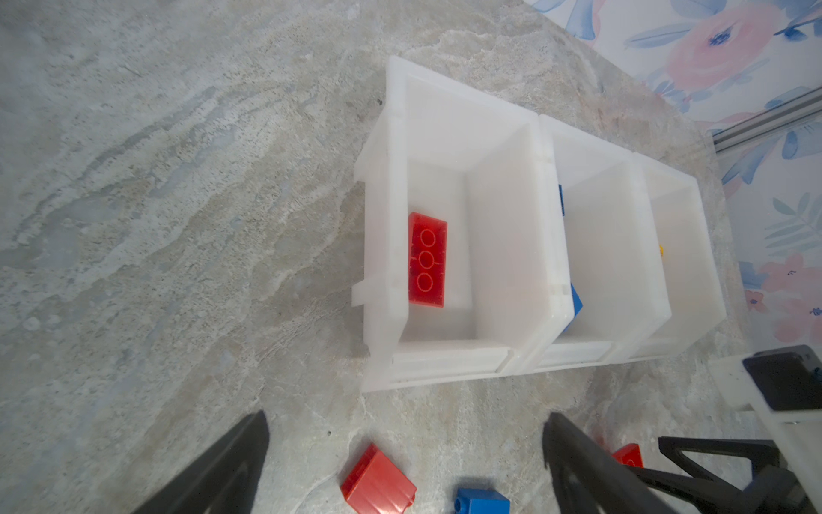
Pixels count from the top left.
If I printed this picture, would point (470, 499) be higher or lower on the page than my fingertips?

Lower.

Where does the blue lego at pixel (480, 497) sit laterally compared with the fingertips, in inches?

2.3 inches to the right.

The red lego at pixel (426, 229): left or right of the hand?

Right.

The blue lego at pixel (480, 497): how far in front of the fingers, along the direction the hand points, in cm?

~5.6 centimeters.

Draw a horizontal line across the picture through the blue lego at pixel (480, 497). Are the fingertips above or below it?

Above.

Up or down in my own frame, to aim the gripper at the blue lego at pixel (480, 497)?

Down.

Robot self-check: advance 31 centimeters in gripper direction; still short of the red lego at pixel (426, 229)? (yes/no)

No.

